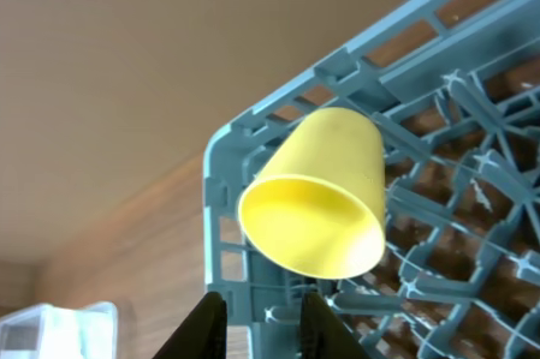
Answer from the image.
Give me the side offset to the yellow cup, measured from the fingertips. Right by 2.7 centimetres
please estimate depth for the yellow cup 21.5 centimetres
